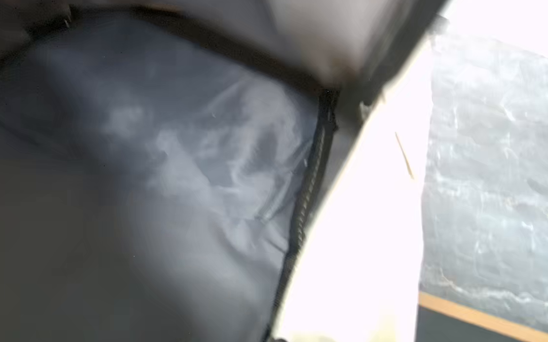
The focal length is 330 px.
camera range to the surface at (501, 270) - 23.0 cm
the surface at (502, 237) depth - 24.4 cm
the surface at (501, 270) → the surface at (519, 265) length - 1.3 cm
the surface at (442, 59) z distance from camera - 35.7 cm
